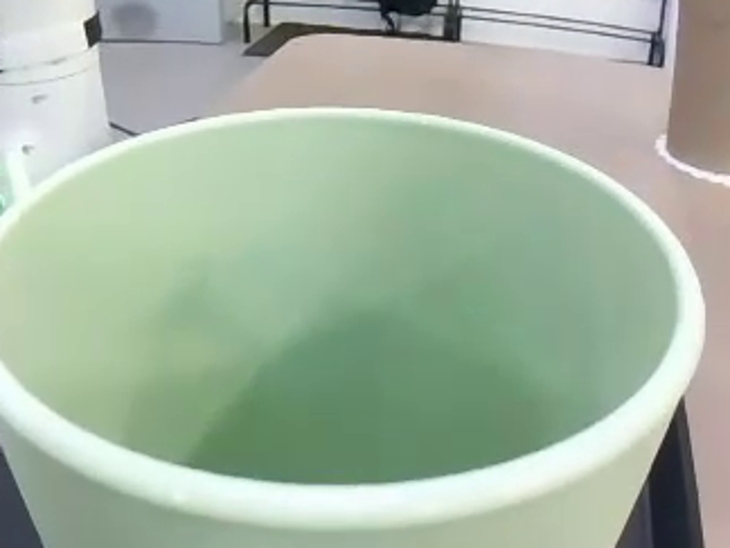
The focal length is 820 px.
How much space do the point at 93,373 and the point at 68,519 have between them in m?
0.045

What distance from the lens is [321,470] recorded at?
14.7 centimetres

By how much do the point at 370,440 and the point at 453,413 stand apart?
0.058ft

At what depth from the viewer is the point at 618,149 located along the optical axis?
0.559 meters

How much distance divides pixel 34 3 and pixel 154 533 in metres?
0.632

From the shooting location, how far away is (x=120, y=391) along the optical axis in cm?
11.8

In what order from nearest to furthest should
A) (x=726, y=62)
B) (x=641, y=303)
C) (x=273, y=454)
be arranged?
(x=641, y=303), (x=273, y=454), (x=726, y=62)

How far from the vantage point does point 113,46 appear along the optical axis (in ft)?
12.685

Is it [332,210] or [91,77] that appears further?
[91,77]

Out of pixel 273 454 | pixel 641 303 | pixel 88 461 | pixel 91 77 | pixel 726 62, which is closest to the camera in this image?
pixel 88 461

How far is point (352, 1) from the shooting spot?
397.7 centimetres

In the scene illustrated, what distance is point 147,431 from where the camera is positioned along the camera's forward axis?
0.411 feet

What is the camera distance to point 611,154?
0.548m

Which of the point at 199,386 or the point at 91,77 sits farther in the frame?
the point at 91,77

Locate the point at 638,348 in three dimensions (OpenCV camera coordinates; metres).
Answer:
(0.033, 0.009, 0.094)

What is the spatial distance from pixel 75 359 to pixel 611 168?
476 millimetres

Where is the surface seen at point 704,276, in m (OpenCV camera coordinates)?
(0.180, 0.000, 0.409)

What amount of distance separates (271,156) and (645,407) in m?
0.073

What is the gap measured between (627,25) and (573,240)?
4155 mm

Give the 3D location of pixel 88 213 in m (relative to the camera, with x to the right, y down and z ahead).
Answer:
(-0.037, -0.008, 0.107)

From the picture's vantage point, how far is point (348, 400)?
14.1cm

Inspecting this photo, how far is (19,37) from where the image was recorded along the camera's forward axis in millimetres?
602

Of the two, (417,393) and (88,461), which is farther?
(417,393)
